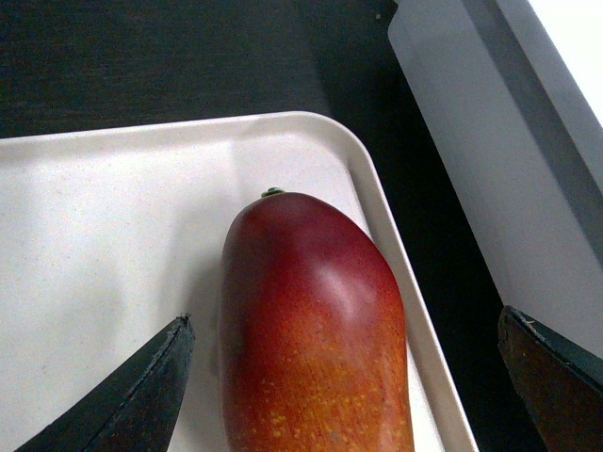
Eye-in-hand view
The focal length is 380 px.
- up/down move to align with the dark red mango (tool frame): down by 4 mm
